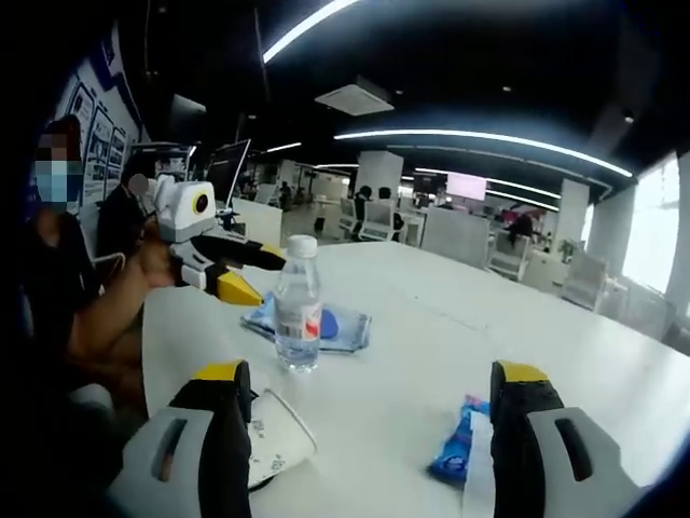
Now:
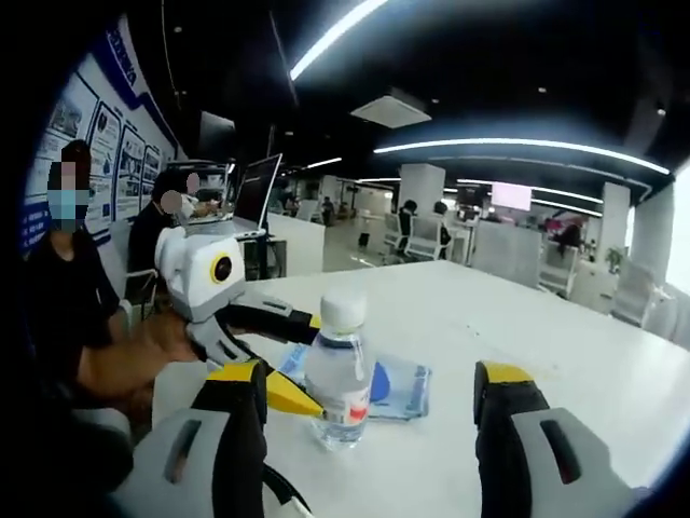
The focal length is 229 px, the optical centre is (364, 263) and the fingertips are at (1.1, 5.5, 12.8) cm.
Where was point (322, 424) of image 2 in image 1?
[284, 340]
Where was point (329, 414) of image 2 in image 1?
[290, 330]
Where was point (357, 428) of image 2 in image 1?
[312, 346]
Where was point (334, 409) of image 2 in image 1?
[293, 323]
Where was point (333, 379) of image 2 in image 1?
[289, 294]
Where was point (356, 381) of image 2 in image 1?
[309, 297]
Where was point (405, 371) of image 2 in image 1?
[351, 317]
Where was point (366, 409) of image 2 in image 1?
[318, 327]
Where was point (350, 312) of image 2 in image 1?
[303, 245]
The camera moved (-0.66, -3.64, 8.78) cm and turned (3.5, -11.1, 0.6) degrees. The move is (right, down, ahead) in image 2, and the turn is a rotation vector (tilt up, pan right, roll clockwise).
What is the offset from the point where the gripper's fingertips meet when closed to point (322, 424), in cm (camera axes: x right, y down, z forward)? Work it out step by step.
Same point in image 1: (284, 340)
Lens distortion: too large to triangulate
Estimated depth ≈ 16.6 cm
Right of the camera ≈ -3.8 cm
Down from the camera ≈ 14.6 cm
From the fingertips = (right, down, depth) - fingertips = (-3.8, 14.6, 16.6) - (1.1, 5.5, 12.8) = (-4.9, 9.1, 3.8) cm
Is that point where the fingertips would close? no
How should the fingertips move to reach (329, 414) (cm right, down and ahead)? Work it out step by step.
Same point in image 1: (290, 330)
Lens distortion: too large to triangulate
Estimated depth ≈ 15.7 cm
Right of the camera ≈ -2.9 cm
Down from the camera ≈ 12.5 cm
From the fingertips = (right, down, depth) - fingertips = (-2.9, 12.5, 15.7) - (1.1, 5.5, 12.8) = (-4.0, 7.0, 2.9) cm
Is that point where the fingertips would close? no
